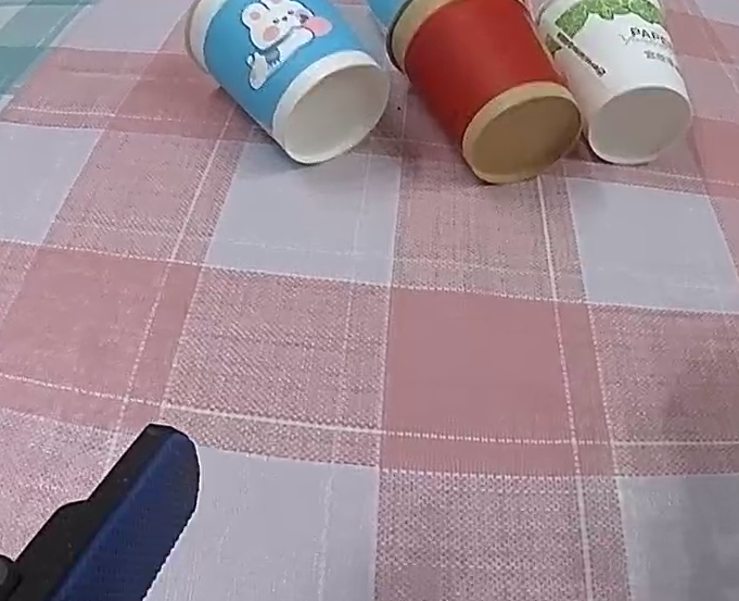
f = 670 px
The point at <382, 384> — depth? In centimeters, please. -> 22.5 cm.
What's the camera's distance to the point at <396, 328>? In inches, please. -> 9.4 in.
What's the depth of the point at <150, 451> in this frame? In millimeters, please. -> 107 mm.
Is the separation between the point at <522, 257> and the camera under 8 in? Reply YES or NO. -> NO.
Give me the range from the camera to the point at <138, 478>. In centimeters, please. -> 10.1 cm.
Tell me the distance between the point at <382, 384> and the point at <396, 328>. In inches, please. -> 0.9 in.
